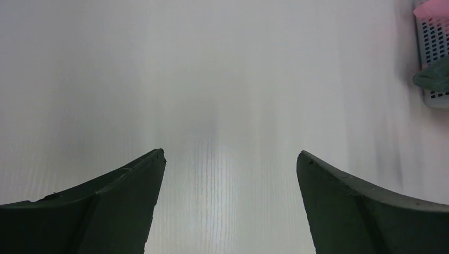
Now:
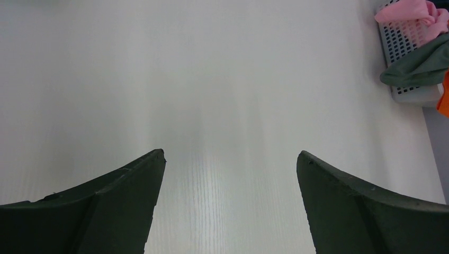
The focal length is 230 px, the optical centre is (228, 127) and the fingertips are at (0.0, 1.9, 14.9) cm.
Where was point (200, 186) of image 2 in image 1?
[214, 186]
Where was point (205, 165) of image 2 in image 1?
[219, 163]
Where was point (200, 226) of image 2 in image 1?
[212, 228]
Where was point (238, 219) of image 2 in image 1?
[250, 222]
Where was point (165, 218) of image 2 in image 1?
[176, 217]
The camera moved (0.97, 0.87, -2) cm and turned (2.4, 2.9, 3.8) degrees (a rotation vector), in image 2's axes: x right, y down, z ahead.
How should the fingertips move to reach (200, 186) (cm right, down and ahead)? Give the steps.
Match in image 1: (214, 186)
Lens distortion: small
With the camera's turn undone = (214, 186) rotated by (-2.4, -2.9, -3.8) degrees = (206, 198)
Shift in y = 198 - 186 = 12 px
Pixels from centre = 198 - 127 = 71 px
Depth = (focal length * move down - pixels from centre * move ahead) / shift = (230 * 0.87 - 71 * (-2)) / 12 = (200.1 - (-142)) / 12 = 342.1 / 12 = 28.5 cm
Right of the camera = (x - centre x) * depth / focal length = (200 - 228) * 28.5 / 230 = -3.5 cm
Down from the camera = (y - centre y) * depth / focal length = (186 - 127) * 28.5 / 230 = 7.3 cm
From the fingertips = (right, down, depth) - fingertips = (-3.5, 7.3, 28.5) - (0.0, 1.9, 14.9) = (-3.5, 5.4, 13.6) cm
If I closed now, would that point be between the fingertips? no
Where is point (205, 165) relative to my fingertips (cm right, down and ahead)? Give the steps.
Match in image 1: (219, 163)
Lens distortion: small
With the camera's turn undone = (219, 163) rotated by (-2.4, -2.9, -3.8) degrees = (210, 174)
Shift in y = 174 - 165 = 9 px, too small to triangulate
Depth by eye: about 30.1 cm
Right of the camera = (x - centre x) * depth / focal length = (205 - 228) * 30.1 / 230 = -3.0 cm
Down from the camera = (y - centre y) * depth / focal length = (165 - 127) * 30.1 / 230 = 5.0 cm
From the fingertips = (right, down, depth) - fingertips = (-3.0, 5.0, 30.1) - (0.0, 1.9, 14.9) = (-3.0, 3.1, 15.2) cm
If I closed now, would that point be between the fingertips? no
